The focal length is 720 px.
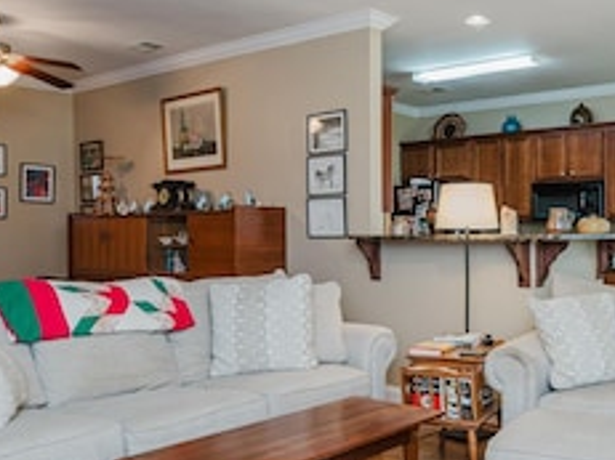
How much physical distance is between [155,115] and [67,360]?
12.3ft

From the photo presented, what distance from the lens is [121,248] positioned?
667 centimetres

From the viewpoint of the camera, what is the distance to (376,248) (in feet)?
16.6

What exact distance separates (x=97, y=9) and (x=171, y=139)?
5.11 ft

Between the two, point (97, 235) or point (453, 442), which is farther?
point (97, 235)

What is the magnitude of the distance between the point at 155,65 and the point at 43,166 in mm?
1750

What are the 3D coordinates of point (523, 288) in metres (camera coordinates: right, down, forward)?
(1.33, 0.36, 4.24)

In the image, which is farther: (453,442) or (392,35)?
(392,35)

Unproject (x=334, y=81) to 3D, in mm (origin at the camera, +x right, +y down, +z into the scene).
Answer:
(241, -1042, 5222)

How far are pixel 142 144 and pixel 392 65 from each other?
2.33 meters

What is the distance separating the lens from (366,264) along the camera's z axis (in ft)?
17.0

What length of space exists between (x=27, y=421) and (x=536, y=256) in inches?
107

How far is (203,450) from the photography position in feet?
8.52

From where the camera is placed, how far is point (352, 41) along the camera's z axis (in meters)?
5.07

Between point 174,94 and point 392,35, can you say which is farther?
point 174,94

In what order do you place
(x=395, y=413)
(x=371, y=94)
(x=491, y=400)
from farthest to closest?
(x=371, y=94)
(x=491, y=400)
(x=395, y=413)

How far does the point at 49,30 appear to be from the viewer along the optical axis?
5.84 metres

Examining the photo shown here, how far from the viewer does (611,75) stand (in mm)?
6382

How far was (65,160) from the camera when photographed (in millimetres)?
7848

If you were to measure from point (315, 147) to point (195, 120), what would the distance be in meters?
1.42

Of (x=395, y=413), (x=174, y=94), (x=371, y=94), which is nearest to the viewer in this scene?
(x=395, y=413)

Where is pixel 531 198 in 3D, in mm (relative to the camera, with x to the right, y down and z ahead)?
(2327, -332, 7155)

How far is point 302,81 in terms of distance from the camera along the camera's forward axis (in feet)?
17.9
